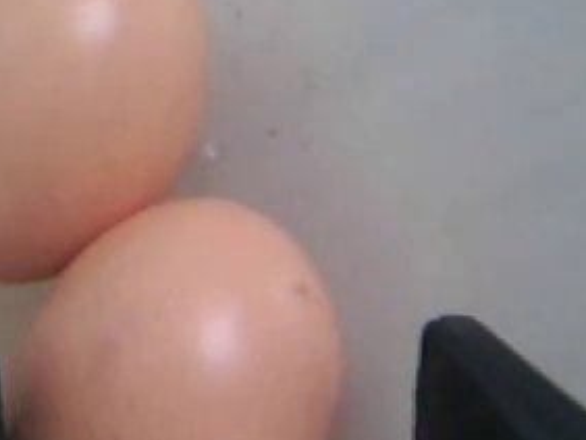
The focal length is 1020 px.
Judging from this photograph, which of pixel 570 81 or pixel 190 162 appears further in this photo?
pixel 190 162

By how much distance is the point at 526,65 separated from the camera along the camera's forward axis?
0.14 meters

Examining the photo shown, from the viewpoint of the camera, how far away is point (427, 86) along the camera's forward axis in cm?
14.5

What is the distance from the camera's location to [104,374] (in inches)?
4.60

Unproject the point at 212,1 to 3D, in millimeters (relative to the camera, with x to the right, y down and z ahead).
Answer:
(-12, -35, 159)

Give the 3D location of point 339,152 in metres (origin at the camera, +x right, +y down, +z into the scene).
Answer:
(0.007, -0.010, 0.152)

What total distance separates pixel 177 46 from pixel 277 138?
31 millimetres

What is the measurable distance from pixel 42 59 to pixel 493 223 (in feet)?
0.21

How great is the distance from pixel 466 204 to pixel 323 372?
39mm

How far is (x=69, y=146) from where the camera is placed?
12.4 cm

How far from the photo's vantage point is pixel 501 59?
14.0 cm

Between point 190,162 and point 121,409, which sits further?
point 190,162

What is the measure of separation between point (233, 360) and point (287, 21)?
0.200ft

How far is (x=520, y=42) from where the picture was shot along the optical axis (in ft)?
0.45

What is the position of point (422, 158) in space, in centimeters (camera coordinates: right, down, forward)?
(1.8, -0.9, 14.6)

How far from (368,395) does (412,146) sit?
0.121 ft

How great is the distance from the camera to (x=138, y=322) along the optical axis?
0.385ft

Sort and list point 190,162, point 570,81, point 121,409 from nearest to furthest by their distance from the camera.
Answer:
point 121,409
point 570,81
point 190,162

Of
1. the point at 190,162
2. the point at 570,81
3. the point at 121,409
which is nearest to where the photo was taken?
the point at 121,409

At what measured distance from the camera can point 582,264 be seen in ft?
0.45

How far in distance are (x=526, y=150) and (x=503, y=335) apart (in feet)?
0.08

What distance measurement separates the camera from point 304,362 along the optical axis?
0.12 m
